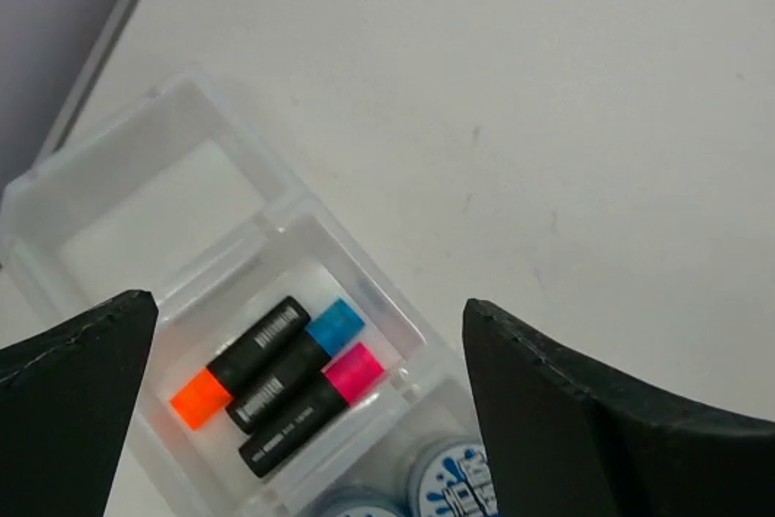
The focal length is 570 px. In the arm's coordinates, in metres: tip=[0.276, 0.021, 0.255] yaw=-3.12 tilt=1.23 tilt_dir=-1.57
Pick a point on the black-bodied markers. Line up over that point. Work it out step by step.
Black-bodied markers: pixel (267, 344)
Going straight down, the gripper lands at: (302, 392)
Error right in the image ≈ -0.023 m
Error up in the image ≈ 0.030 m
Image right, in the arm's axes = (cos(yaw), sin(yaw)) = (cos(-3.12), sin(-3.12)) = (-1.000, -0.022)
Image up, in the arm's axes = (-sin(yaw), cos(yaw)) = (0.022, -1.000)
Move = error right × image right + error up × image up = -0.023 × (-1.000, -0.022) + 0.030 × (0.022, -1.000) = (0.024, -0.029) m
New position = tip + move = (0.276, 0.021) + (0.024, -0.029) = (0.300, -0.008) m
Distance to move = √(0.024² + (-0.029)²) = 0.038 m
Lined up before moving (within 0.02 m)? 0.038 ≥ 0.02, so no
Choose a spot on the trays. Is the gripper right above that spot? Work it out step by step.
Trays: pixel (95, 174)
Going straight down, the gripper lands at: (302, 392)
Error right in the image ≈ -0.137 m
Error up in the image ≈ 0.133 m
Image right, in the arm's axes = (cos(yaw), sin(yaw)) = (cos(-3.12), sin(-3.12)) = (-1.000, -0.022)
Image up, in the arm's axes = (-sin(yaw), cos(yaw)) = (0.022, -1.000)
Move = error right × image right + error up × image up = -0.137 × (-1.000, -0.022) + 0.133 × (0.022, -1.000) = (0.140, -0.130) m
New position = tip + move = (0.276, 0.021) + (0.140, -0.130) = (0.416, -0.109) m
Distance to move = √(0.140² + (-0.130)²) = 0.191 m
Lined up (within 0.02 m)? 0.191 ≥ 0.02, so no
